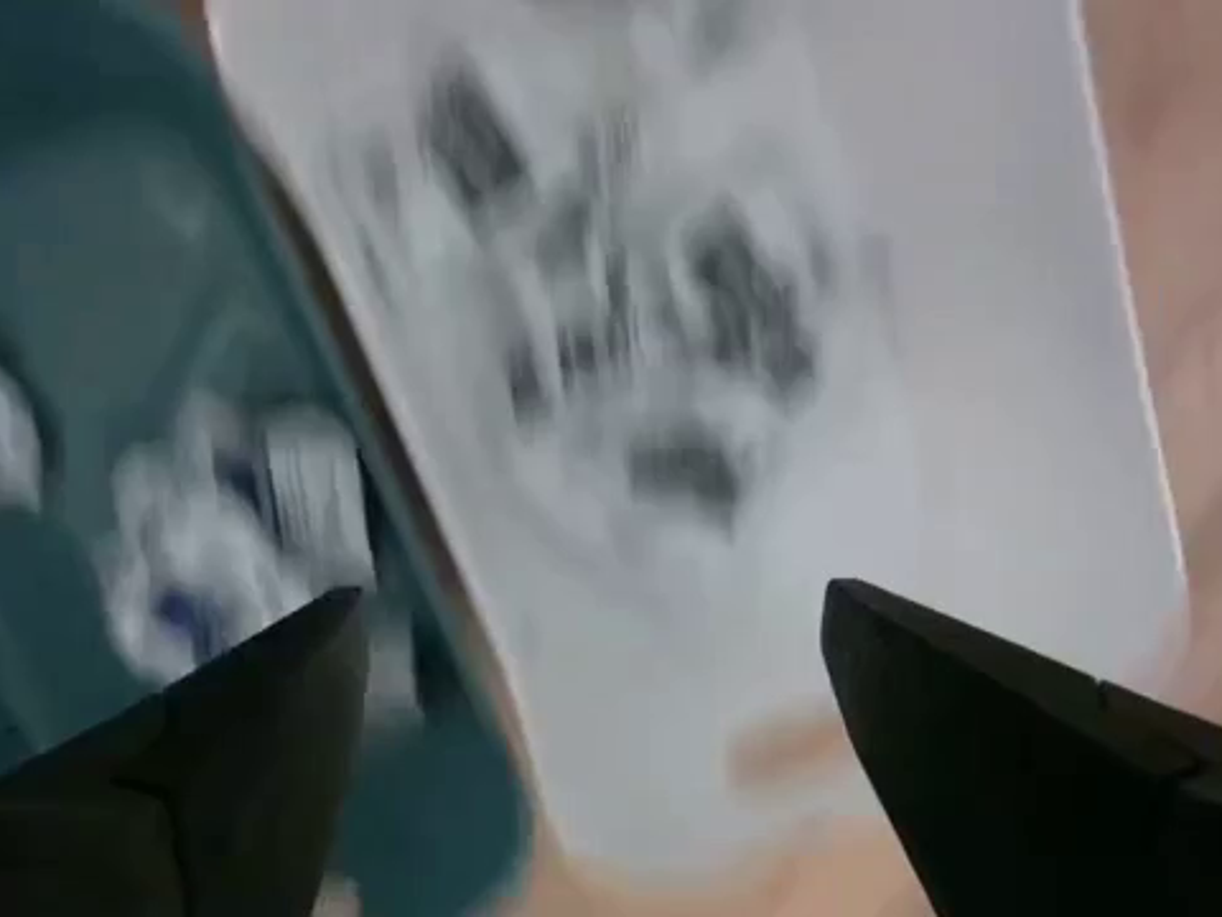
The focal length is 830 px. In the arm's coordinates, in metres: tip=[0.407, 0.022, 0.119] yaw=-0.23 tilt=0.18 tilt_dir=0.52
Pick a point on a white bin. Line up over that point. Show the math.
White bin: at (966, 383)
Going straight down, the gripper lands at: (499, 447)
Offset right in the picture ≈ 0.132 m
Offset up in the picture ≈ 0.015 m
Picture right, in the arm's axes = (cos(yaw), sin(yaw)) = (cos(-0.23), sin(-0.23)) = (0.974, -0.228)
Picture up, in the arm's axes = (-sin(yaw), cos(yaw)) = (0.228, 0.974)
Move = offset right * picture right + offset up * picture up = 0.132 * (0.974, -0.228) + 0.015 * (0.228, 0.974) = (0.132, -0.015) m
New position = tip + move = (0.407, 0.022) + (0.132, -0.015) = (0.539, 0.007) m
Distance to move = sqrt(0.132^2 + (-0.015)^2) = 0.133 m
Already lined up (within 0.02 m)? 0.133 >= 0.02, so no
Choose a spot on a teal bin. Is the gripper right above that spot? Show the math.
Teal bin: at (75, 230)
Going straight down, the gripper lands at: (499, 447)
Offset right in the picture ≈ -0.103 m
Offset up in the picture ≈ 0.055 m
Picture right, in the arm's axes = (cos(yaw), sin(yaw)) = (cos(-0.23), sin(-0.23)) = (0.974, -0.228)
Picture up, in the arm's axes = (-sin(yaw), cos(yaw)) = (0.228, 0.974)
Move = offset right * picture right + offset up * picture up = -0.103 * (0.974, -0.228) + 0.055 * (0.228, 0.974) = (-0.088, 0.077) m
New position = tip + move = (0.407, 0.022) + (-0.088, 0.077) = (0.319, 0.099) m
Distance to move = sqrt((-0.088)^2 + 0.077^2) = 0.117 m
Lined up (within 0.02 m)? 0.117 >= 0.02, so no
